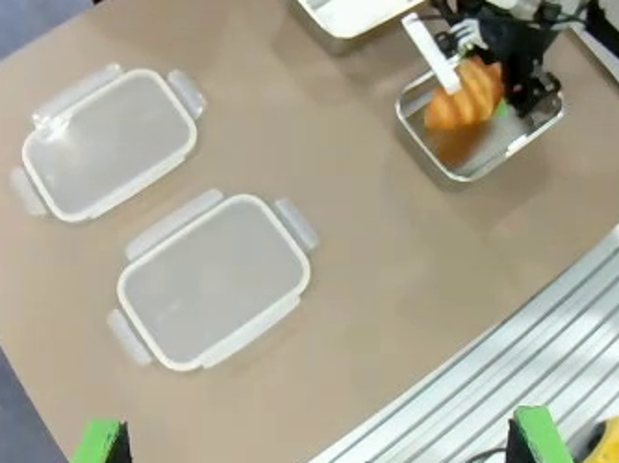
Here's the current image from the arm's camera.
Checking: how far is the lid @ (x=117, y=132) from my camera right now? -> 28.9 inches
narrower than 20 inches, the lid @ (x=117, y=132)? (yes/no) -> Yes
